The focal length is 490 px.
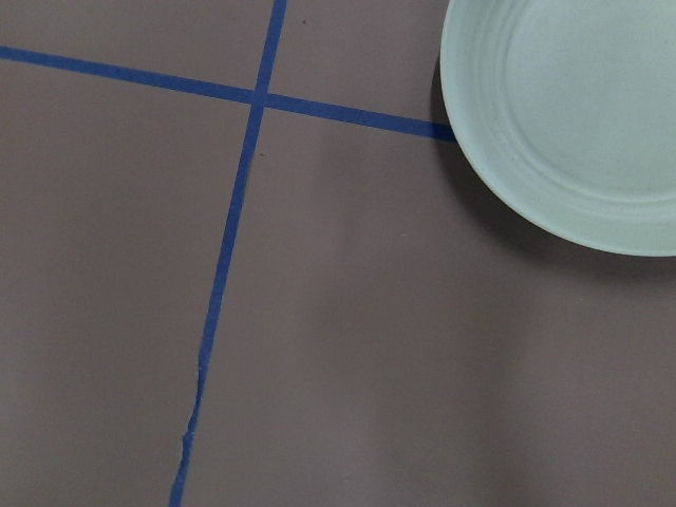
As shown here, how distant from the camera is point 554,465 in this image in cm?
31.3

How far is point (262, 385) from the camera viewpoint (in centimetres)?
36.0

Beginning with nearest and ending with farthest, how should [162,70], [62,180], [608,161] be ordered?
[608,161]
[162,70]
[62,180]

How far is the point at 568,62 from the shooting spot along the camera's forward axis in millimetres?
297

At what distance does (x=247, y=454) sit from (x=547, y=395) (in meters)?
0.217

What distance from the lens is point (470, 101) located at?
29.7 cm

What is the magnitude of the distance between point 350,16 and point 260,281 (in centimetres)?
19.6

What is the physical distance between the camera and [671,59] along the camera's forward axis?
0.285 meters

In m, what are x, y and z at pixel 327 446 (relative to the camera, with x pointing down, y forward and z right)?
(0.140, 0.350, -0.007)

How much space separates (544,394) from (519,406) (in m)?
0.018

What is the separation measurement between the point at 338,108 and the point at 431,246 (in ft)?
0.379

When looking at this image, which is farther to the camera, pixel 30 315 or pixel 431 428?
pixel 30 315

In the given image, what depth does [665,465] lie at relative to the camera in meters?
0.298

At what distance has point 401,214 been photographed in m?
0.331

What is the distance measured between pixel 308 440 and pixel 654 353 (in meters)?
0.234

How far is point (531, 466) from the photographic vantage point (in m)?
0.317

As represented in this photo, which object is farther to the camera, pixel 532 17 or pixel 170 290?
pixel 170 290

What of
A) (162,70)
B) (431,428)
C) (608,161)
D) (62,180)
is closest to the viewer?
(608,161)

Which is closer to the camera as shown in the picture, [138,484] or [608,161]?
[608,161]

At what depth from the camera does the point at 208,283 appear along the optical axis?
0.368 meters

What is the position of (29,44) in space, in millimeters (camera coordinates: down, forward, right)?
(-170, 399, -255)

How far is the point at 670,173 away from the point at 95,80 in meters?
0.410

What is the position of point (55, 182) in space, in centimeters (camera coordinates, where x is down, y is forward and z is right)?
(-5.7, 39.7, -23.1)
